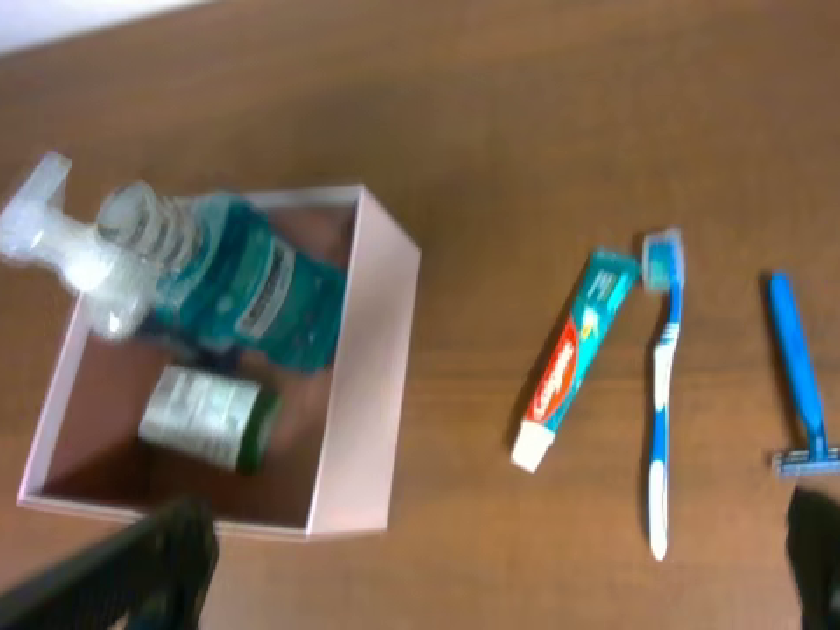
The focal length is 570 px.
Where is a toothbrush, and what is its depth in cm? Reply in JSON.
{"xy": [664, 261], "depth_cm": 35.1}
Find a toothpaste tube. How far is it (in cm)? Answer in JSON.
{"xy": [609, 279], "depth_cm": 35.7}
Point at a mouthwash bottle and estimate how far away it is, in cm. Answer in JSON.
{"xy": [182, 265], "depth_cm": 27.7}
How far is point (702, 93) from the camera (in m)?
0.395
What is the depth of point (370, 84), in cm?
47.8
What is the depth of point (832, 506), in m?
0.083
